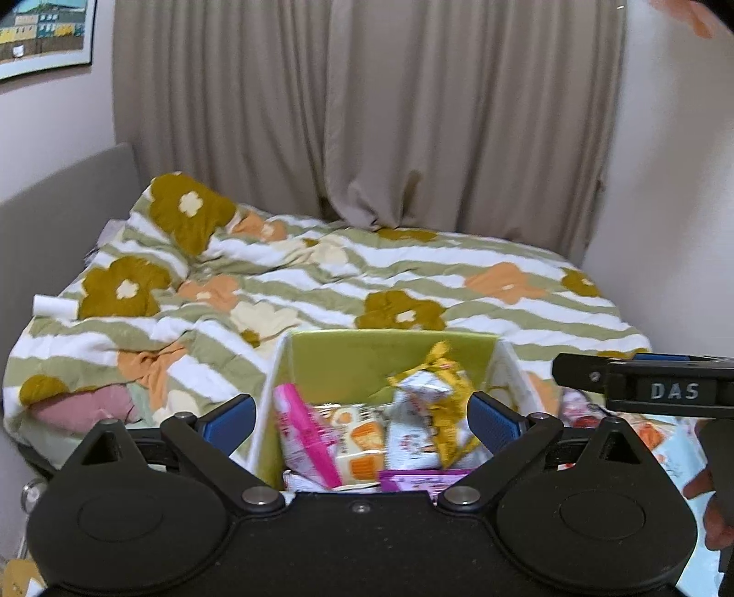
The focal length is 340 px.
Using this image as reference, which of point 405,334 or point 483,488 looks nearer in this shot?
point 483,488

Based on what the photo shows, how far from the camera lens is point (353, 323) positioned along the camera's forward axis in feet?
2.786

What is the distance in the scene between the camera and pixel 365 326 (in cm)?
85.0

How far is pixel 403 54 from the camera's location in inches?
36.45

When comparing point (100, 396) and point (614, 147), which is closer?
point (100, 396)

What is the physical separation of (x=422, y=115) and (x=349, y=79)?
289 mm

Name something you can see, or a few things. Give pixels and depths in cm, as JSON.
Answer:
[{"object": "pink packet", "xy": [303, 436], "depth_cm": 26.7}, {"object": "green-striped flowered quilt", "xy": [413, 285], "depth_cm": 98.5}, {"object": "gold foil packet", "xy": [447, 404], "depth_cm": 29.8}]

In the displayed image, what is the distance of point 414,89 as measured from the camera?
39.44 inches

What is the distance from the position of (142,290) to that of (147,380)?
29.8 cm

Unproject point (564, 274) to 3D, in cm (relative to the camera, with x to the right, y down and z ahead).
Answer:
(77.2, -16.7, 111.7)

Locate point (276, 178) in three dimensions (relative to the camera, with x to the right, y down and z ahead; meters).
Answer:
(-0.346, -0.575, 1.280)

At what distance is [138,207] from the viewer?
0.886 metres

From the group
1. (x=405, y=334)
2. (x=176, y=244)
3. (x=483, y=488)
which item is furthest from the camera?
(x=176, y=244)

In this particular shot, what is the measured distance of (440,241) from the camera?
3.895 ft

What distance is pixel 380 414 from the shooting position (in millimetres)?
345

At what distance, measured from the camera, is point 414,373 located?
1.027 feet

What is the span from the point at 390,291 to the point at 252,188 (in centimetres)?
80.5

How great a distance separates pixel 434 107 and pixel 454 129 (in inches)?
4.95
